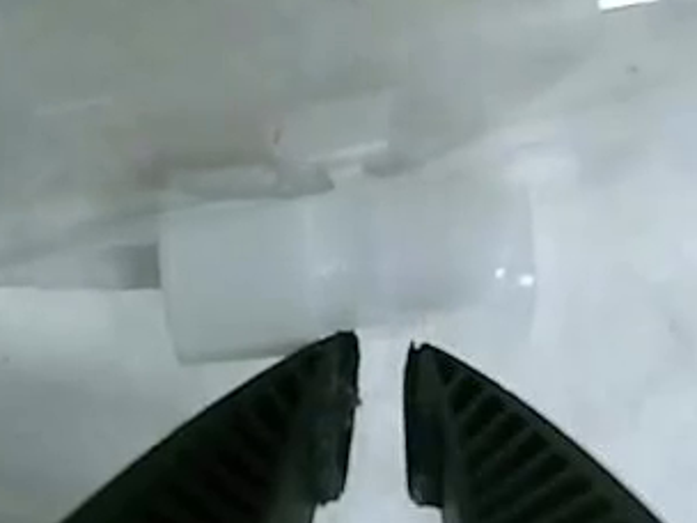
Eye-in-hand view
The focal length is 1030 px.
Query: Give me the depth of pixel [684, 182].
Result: roughly 12.9 cm
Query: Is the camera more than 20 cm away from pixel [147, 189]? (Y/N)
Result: N
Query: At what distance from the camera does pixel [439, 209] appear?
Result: roughly 13.2 cm
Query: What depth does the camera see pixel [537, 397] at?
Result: roughly 14.2 cm
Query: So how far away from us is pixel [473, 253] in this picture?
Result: roughly 13.3 cm
